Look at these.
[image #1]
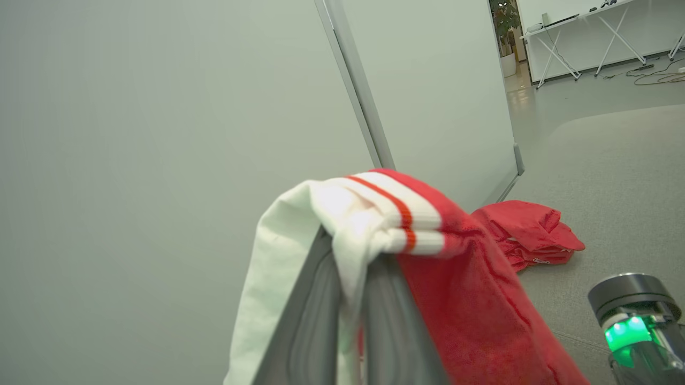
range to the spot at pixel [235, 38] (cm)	47.6
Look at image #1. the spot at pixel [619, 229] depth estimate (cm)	45.6
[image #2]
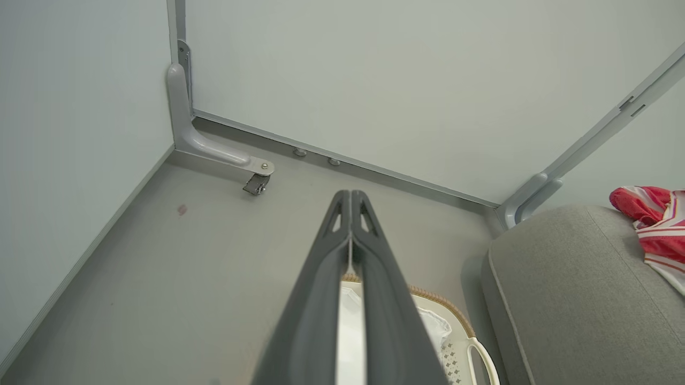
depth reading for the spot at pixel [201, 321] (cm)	42.0
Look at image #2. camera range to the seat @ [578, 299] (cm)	39.9
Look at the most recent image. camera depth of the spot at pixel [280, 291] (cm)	49.7
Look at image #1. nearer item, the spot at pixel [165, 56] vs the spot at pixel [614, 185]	spot at pixel [165, 56]
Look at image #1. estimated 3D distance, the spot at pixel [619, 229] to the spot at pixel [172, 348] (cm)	81.8
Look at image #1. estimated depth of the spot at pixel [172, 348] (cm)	41.6
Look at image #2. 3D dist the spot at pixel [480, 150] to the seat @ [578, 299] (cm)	40.0
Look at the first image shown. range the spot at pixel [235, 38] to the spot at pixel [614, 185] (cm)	86.3
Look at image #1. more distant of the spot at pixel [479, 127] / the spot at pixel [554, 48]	spot at pixel [554, 48]
